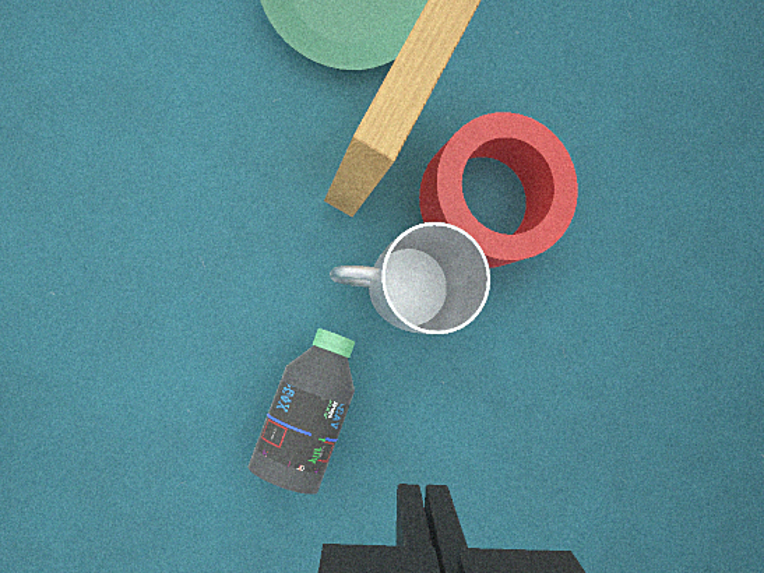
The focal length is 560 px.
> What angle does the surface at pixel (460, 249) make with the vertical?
2°.
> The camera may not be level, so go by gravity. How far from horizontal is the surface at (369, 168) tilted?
90°.
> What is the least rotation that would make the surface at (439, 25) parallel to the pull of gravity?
90°.
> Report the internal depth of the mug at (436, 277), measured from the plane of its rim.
73mm.
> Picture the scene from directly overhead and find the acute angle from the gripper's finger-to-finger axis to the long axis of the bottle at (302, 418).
70°.
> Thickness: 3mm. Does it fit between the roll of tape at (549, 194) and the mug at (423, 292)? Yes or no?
Yes.
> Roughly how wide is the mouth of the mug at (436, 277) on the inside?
74mm.
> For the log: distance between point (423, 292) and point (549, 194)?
126mm.
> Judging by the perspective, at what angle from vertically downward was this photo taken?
13°.
